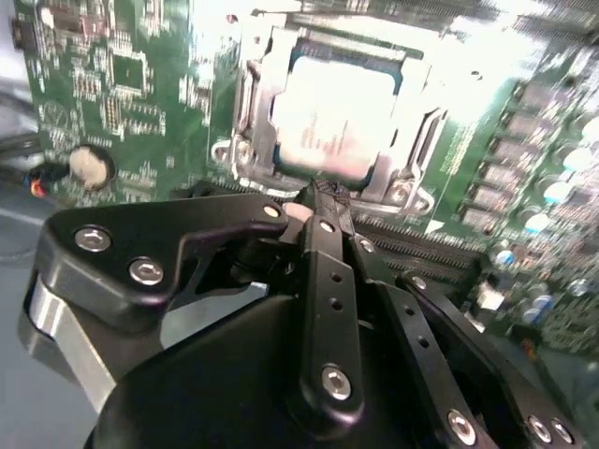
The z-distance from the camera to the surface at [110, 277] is 65 mm.
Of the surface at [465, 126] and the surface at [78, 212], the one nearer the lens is the surface at [78, 212].
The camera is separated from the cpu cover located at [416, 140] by 147 mm.
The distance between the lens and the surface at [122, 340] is 66 mm.
